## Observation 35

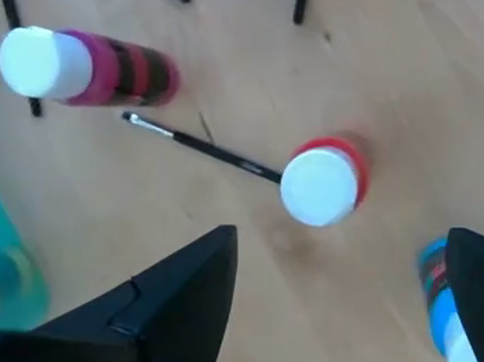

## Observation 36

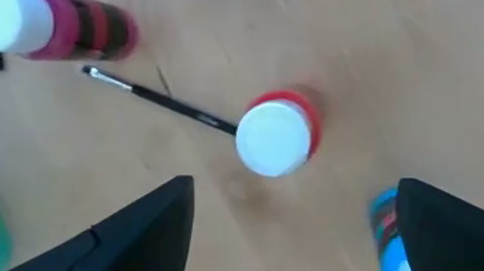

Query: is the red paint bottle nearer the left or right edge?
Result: left
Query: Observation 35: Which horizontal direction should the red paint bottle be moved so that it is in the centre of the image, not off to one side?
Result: right
